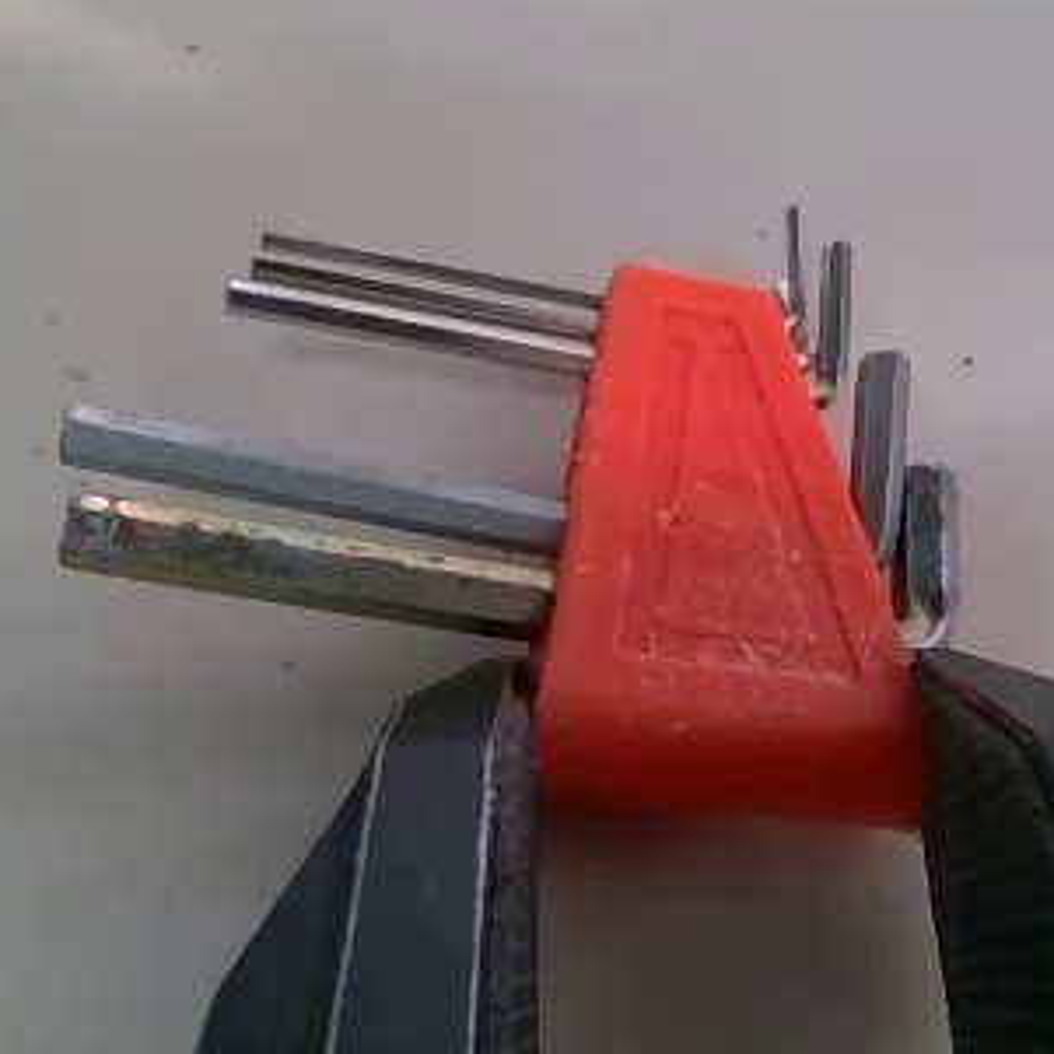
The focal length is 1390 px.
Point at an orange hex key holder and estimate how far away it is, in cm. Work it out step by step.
Position in the image: (719, 597)
Edge pixels: (60, 458), (953, 527)
Apparent size = sqrt((953 - 60)**2 + (527 - 458)**2) = 896 px
Real size ~ 6.7 cm
Distance from the camera = focal length * real size / apparent size = 1390 * 6.7 / 896 = 10.4 cm
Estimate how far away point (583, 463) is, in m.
0.10
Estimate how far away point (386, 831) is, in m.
0.07
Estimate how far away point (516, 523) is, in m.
0.10
